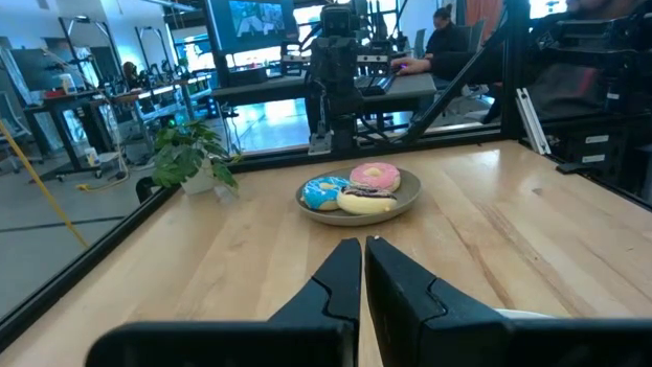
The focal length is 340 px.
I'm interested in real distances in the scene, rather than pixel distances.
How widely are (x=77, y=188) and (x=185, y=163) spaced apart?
3.286 meters

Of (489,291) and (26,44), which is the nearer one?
(489,291)

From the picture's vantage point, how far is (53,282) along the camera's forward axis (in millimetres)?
408

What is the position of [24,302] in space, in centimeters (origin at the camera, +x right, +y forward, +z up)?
(-34.0, 37.8, -13.4)

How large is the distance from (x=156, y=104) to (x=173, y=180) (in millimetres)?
3758

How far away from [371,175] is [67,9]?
190.36 inches

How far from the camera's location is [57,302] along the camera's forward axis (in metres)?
0.397

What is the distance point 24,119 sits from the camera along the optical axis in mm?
3510

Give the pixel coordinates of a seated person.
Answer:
(444, 32)

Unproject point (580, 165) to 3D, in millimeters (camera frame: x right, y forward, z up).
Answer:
(398, 524, 28)

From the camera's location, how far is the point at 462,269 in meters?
0.352

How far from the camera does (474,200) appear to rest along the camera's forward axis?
48.4 cm

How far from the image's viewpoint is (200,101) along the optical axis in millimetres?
4274

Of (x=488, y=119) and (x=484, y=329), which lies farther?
(x=488, y=119)

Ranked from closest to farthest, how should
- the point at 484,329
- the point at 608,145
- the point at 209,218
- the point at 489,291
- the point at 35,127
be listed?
the point at 484,329 → the point at 489,291 → the point at 209,218 → the point at 608,145 → the point at 35,127

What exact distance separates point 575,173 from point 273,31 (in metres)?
1.172

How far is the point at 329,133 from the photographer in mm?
820

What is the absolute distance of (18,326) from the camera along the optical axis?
35.7 cm
